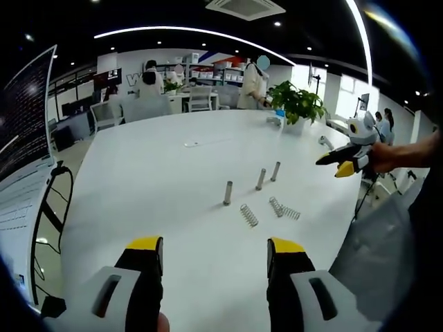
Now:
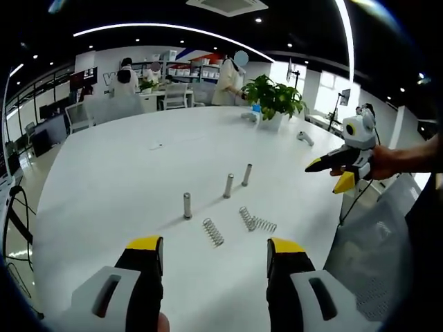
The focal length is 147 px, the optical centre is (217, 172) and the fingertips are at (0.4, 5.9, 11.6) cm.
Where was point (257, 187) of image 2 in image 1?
[285, 182]
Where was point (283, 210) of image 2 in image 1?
[307, 201]
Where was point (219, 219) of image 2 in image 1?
[253, 206]
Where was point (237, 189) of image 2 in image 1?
[267, 183]
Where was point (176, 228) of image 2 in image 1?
[215, 213]
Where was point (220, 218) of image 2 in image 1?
[254, 205]
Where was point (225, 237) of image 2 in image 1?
[258, 220]
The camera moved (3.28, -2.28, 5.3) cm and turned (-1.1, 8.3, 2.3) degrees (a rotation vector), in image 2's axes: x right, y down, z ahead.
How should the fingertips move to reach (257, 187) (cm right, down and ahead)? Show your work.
In image 1: (285, 182)
Lens distortion: small
Without the rotation = (285, 182) rotated by (1.1, -8.3, -2.3) degrees = (261, 177)
Parallax in y = 177 - 187 = -10 px
Pixels from centre = 177 - 172 = 5 px
Depth = (focal length * move down - pixels from centre * move ahead) / parallax = (147 * (-2.28) - 5 * 5.3) / (-10) = (-335.16 - 26.5) / (-10) = -361.66 / (-10) = 36.2 cm
Right of the camera: about 10.2 cm
Down from the camera: about 3.8 cm
From the fingertips = (right, down, depth) - fingertips = (10.2, 3.8, 36.2) - (0.4, 5.9, 11.6) = (9.8, -2.1, 24.6) cm
Between the fingers? no
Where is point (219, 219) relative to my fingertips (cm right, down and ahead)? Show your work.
In image 1: (253, 206)
Lens distortion: small
Without the rotation = (253, 206) rotated by (1.1, -8.3, -2.3) degrees = (232, 201)
Parallax in y = 201 - 219 = -18 px
Pixels from centre = 201 - 172 = 29 px
Depth = (focal length * move down - pixels from centre * move ahead) / parallax = (147 * (-2.28) - 29 * 5.3) / (-18) = (-335.16 - 153.7) / (-18) = -488.86 / (-18) = 27.2 cm
Right of the camera: about 0.4 cm
Down from the camera: about 9.1 cm
From the fingertips = (right, down, depth) - fingertips = (0.4, 9.1, 27.2) - (0.4, 5.9, 11.6) = (0.0, 3.2, 15.6) cm
Between the fingers? no
